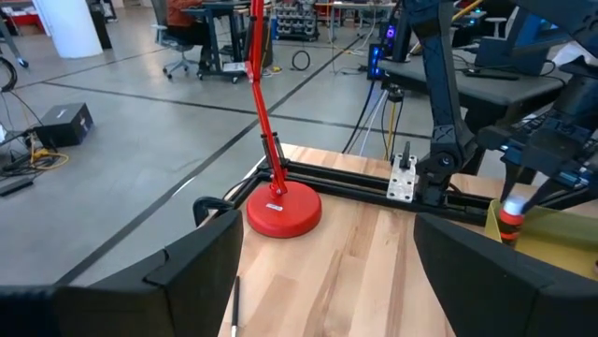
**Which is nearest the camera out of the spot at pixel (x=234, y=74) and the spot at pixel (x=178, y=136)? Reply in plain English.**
Going with the spot at pixel (x=178, y=136).

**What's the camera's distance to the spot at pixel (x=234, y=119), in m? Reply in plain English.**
Looks like 3.03 m.

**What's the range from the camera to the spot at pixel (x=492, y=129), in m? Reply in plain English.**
0.46 m from the camera.

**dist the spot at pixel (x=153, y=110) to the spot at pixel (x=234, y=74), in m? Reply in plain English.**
I'd say 1.29 m.

